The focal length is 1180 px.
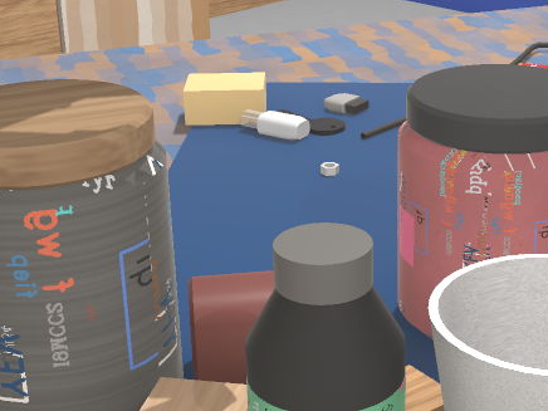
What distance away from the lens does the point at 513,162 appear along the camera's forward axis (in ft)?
1.510

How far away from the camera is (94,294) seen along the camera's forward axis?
1.343 ft

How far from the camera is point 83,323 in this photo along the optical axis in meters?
0.412

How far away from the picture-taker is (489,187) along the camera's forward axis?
0.463 metres

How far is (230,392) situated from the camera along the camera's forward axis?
422mm

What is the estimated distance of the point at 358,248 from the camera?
34.7cm

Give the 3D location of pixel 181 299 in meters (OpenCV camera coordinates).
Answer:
(-0.043, 0.044, 0.558)

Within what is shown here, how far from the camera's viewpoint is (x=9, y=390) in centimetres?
42.1

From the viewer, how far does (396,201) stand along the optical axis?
2.154 feet
